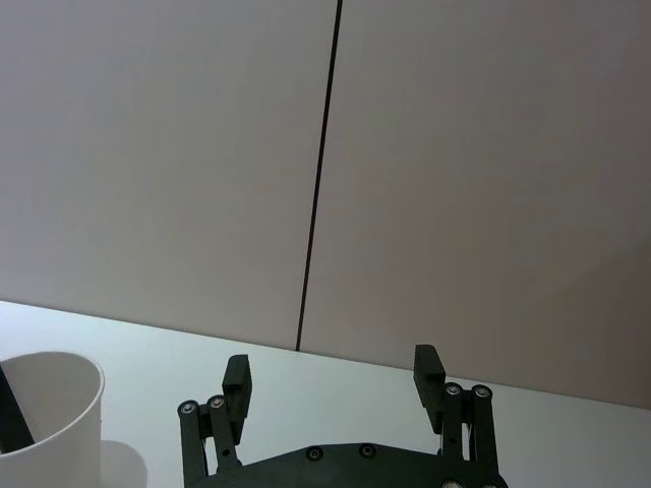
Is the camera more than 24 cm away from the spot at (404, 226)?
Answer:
Yes.
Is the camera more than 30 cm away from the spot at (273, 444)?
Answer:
Yes.
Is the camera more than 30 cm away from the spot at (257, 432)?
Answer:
Yes.
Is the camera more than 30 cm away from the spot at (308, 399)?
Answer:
Yes.
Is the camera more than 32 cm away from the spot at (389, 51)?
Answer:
Yes.
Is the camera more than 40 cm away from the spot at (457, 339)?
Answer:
Yes.
